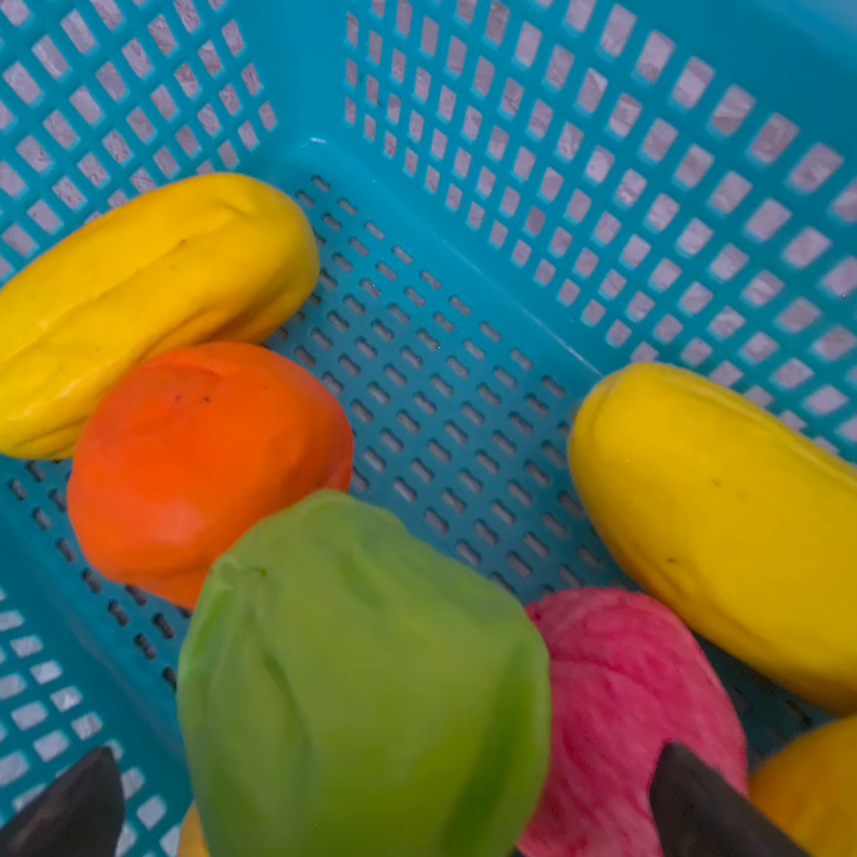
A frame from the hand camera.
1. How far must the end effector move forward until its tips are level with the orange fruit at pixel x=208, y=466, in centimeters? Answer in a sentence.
The forward offset of the orange fruit at pixel x=208, y=466 from the gripper's fingertips along the gripper's axis is 5.4 cm.
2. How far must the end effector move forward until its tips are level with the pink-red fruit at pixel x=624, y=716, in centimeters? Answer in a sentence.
The forward offset of the pink-red fruit at pixel x=624, y=716 from the gripper's fingertips along the gripper's axis is 1.9 cm.
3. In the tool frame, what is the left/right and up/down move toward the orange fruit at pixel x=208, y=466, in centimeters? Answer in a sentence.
It's 4.0 cm left and 3.0 cm up in the gripper's frame.
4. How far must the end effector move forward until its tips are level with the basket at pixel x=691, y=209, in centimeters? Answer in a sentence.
The forward offset of the basket at pixel x=691, y=209 from the gripper's fingertips along the gripper's axis is 8.5 cm.
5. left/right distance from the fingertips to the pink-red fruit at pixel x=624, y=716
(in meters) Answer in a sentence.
To be in line with the pink-red fruit at pixel x=624, y=716, the fingertips should slide 0.054 m right.
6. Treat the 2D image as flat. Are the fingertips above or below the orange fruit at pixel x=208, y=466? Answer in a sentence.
The fingertips appear below the orange fruit at pixel x=208, y=466 in the 2D image.
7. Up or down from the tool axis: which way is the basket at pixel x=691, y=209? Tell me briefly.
Move up.
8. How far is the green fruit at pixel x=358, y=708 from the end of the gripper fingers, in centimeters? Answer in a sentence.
The green fruit at pixel x=358, y=708 lies roughly 2.2 cm from the fingertips.
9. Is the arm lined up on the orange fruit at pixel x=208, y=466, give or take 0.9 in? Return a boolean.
False
